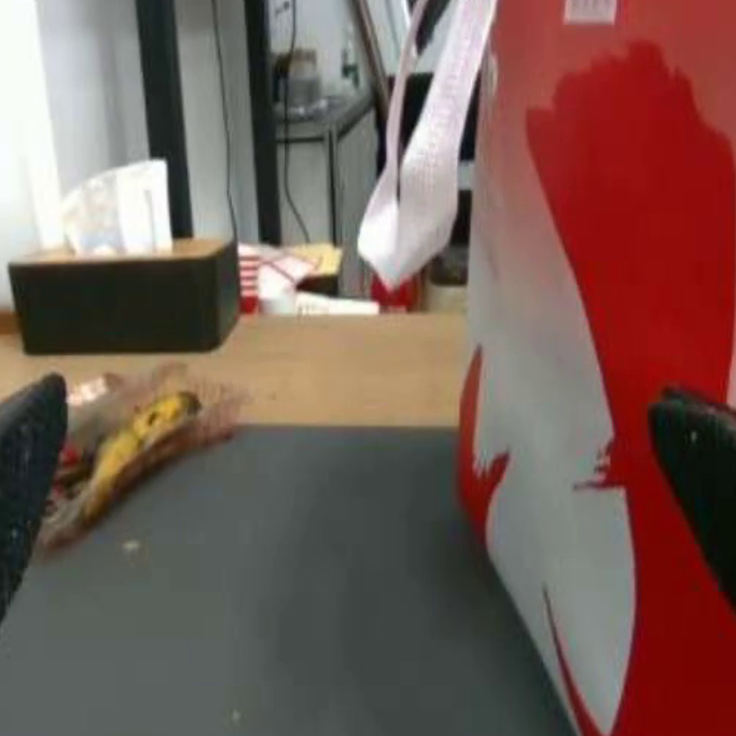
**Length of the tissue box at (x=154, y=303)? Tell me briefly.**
240 mm or so.

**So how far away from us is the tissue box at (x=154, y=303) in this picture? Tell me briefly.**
Roughly 738 mm.

